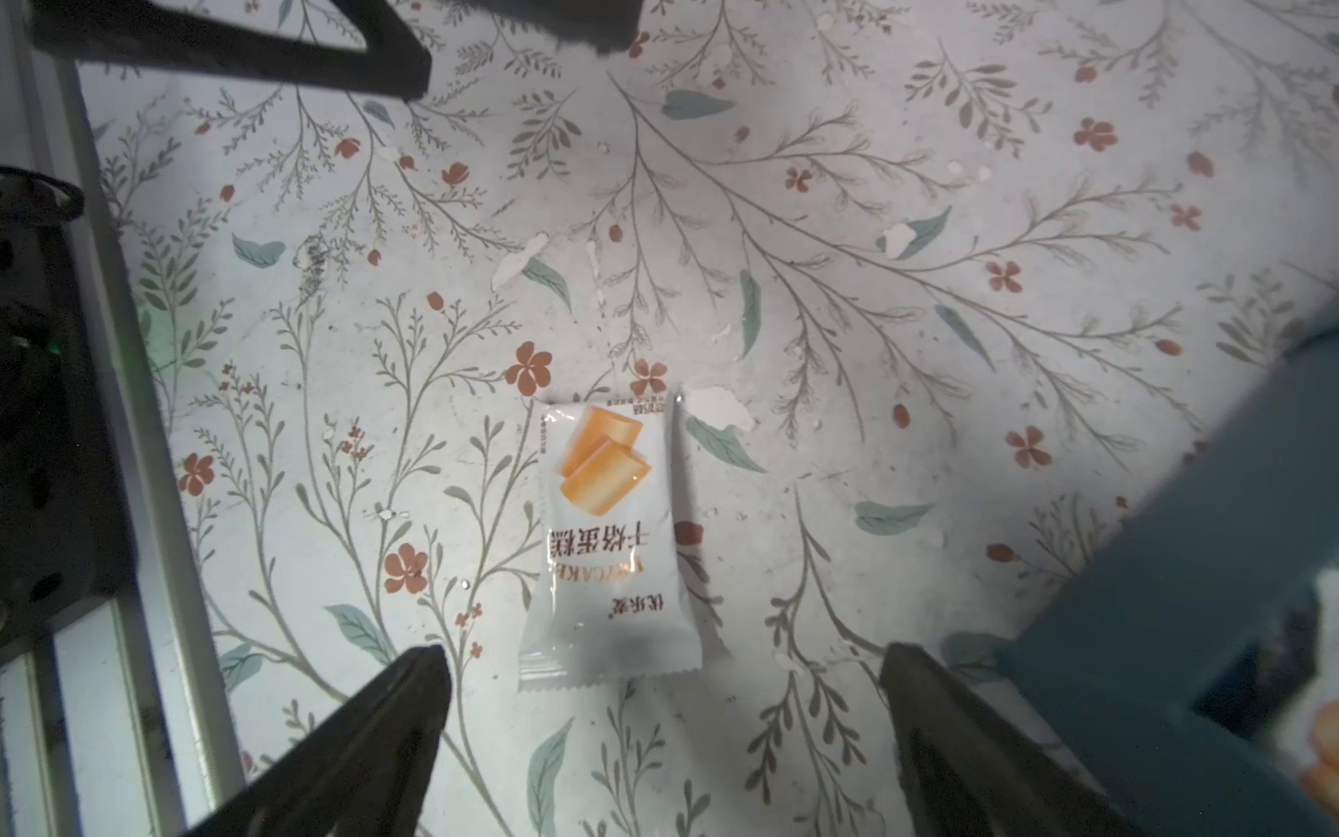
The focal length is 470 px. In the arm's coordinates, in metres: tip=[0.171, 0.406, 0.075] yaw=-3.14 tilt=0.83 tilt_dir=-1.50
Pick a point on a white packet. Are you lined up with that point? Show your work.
White packet: at (611, 626)
Spot straight below the gripper: (678, 654)
Offset right in the picture ≈ -0.021 m
Offset up in the picture ≈ 0.007 m
Picture right, in the arm's axes = (cos(yaw), sin(yaw)) = (cos(-3.14), sin(-3.14)) = (-1.000, -0.002)
Picture up, in the arm's axes = (-sin(yaw), cos(yaw)) = (0.002, -1.000)
Move = offset right · picture right + offset up · picture up = -0.021 · (-1.000, -0.002) + 0.007 · (0.002, -1.000) = (0.021, -0.007) m
Target = tip + move = (0.171, 0.406) + (0.021, -0.007) = (0.192, 0.399) m
Length of the move = √(0.021² + (-0.007)²) = 0.022 m
Lined up (within 0.02 m)? 0.022 ≥ 0.02, so no
